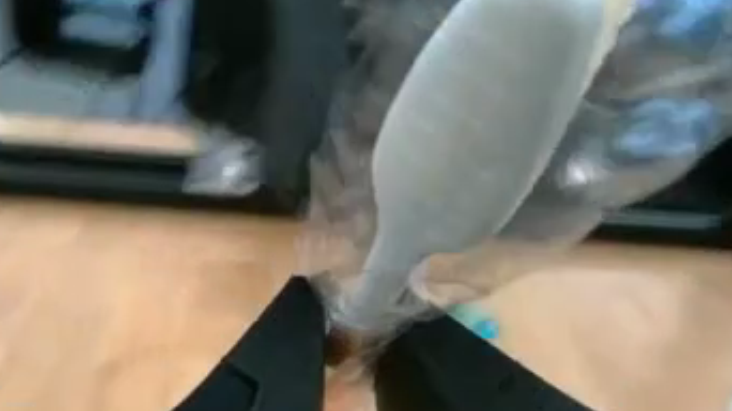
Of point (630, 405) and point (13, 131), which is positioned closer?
point (630, 405)

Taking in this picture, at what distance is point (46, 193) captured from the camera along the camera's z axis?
509 millimetres

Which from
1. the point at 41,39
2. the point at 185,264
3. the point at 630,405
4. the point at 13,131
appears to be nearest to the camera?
the point at 41,39

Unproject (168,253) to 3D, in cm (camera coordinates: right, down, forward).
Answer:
(-13.7, 3.3, 46.7)

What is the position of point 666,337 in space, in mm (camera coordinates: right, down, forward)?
(186, 82, 463)

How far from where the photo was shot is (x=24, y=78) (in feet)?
10.46

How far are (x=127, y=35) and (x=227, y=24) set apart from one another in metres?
0.04

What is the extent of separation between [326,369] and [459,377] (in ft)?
0.06

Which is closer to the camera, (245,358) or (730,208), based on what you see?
(245,358)

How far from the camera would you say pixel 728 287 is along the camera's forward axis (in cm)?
53.5

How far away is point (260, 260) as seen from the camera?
47.5 cm

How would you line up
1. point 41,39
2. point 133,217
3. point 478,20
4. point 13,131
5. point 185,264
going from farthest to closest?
1. point 13,131
2. point 133,217
3. point 185,264
4. point 41,39
5. point 478,20

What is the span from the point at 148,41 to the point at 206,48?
0.03 metres

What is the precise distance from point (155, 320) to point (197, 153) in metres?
0.22

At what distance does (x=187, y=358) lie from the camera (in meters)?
0.37

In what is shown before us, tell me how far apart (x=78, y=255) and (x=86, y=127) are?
8.79 inches

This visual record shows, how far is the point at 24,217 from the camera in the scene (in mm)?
480

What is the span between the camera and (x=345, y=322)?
9.0 centimetres

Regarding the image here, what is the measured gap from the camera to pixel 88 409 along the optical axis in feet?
1.08

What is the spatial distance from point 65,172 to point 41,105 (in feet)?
8.86

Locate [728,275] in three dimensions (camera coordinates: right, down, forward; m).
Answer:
(0.267, 0.051, 0.552)

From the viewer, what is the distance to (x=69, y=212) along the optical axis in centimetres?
49.6

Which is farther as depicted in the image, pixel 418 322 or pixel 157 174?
pixel 157 174
